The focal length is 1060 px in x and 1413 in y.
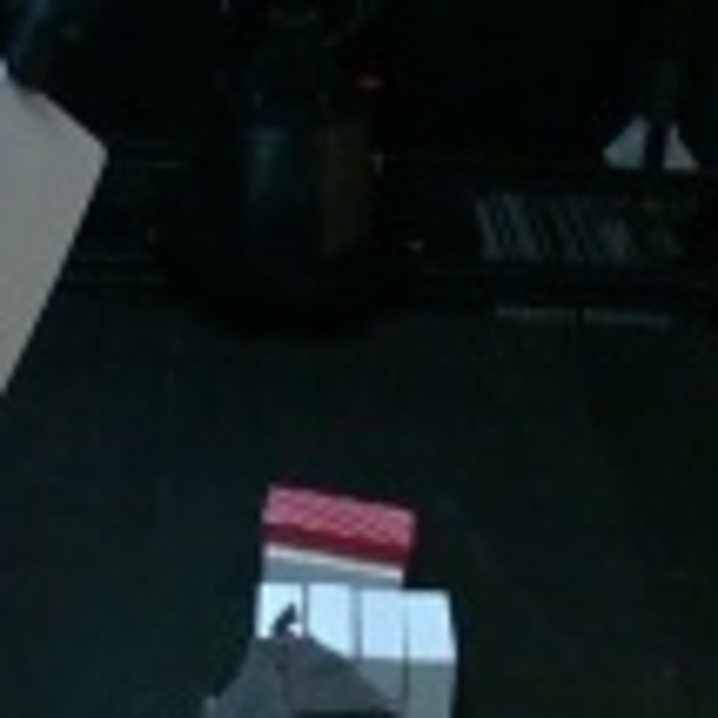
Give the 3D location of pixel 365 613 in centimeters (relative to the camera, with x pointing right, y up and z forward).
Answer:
(0.3, -8.7, 47.6)

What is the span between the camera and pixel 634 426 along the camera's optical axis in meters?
0.716

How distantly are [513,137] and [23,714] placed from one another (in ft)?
2.278

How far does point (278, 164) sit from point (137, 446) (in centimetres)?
20.9

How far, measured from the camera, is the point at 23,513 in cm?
59.8

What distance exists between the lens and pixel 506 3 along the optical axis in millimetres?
997

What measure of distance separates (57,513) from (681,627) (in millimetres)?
354

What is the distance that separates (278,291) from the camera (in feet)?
2.514

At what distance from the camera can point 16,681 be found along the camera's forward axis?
0.503 meters

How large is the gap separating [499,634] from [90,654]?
0.216 meters

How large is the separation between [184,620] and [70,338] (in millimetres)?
249

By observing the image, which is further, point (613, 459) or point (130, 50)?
point (130, 50)

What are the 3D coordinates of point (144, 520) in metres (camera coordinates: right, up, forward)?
(-0.125, -0.070, 0.603)

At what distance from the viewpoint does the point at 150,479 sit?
2.071 feet

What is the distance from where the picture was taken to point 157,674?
51.7cm

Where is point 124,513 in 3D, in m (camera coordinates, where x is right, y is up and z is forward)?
(-0.138, -0.068, 0.606)

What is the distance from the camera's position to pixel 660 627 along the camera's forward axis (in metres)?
0.576

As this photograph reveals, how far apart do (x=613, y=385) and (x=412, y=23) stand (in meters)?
0.368

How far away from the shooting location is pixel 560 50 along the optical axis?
1017 mm
